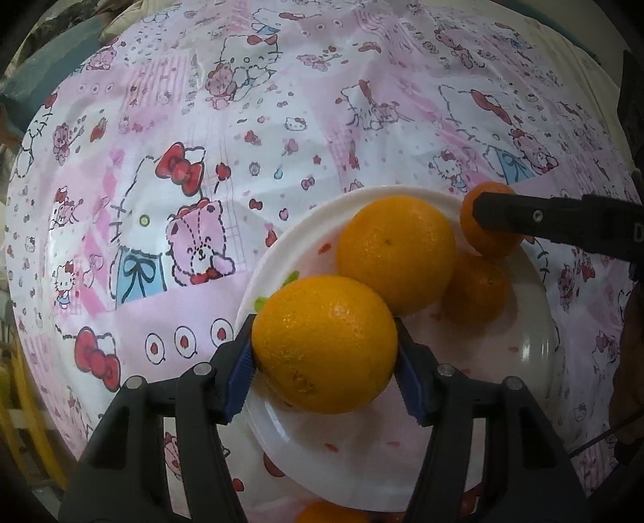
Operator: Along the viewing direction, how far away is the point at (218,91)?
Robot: 208 mm
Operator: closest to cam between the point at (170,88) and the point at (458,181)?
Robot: the point at (458,181)
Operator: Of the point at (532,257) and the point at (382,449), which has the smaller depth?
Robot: the point at (382,449)
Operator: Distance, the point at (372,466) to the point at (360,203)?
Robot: 159 mm
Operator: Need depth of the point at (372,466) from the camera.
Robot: 103 mm
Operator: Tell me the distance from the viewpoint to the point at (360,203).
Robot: 147 mm
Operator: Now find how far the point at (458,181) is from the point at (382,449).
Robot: 195 mm
